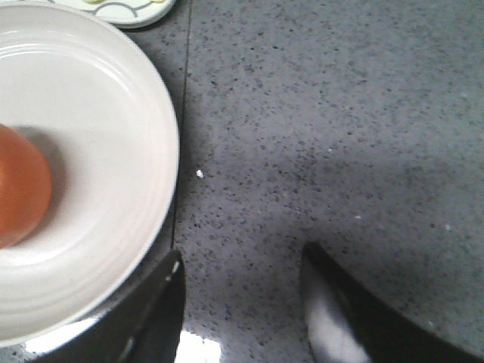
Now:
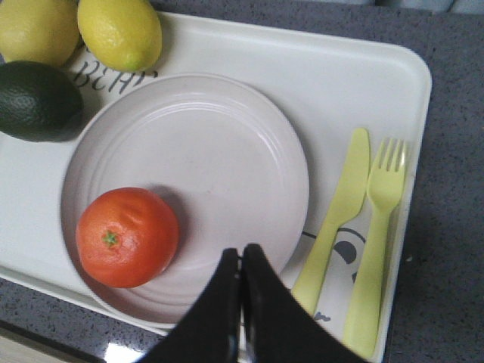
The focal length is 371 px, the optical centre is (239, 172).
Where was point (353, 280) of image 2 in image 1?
out of view
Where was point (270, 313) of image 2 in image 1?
on the gripper
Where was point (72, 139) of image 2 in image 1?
out of view
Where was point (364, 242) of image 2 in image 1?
out of view
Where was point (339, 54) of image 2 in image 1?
out of view
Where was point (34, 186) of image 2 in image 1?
out of view
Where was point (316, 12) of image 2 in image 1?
out of view
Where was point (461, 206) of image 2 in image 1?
out of view
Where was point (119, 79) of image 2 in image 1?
out of view
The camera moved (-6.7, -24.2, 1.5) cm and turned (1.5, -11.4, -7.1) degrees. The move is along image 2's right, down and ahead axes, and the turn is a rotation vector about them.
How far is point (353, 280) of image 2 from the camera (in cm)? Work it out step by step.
In image 1: out of view, so can't triangulate
Estimated depth ≈ 27.2 cm
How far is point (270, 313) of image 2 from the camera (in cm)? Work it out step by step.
In image 1: it moves with the camera, so can't triangulate
Estimated depth ≈ 7.6 cm
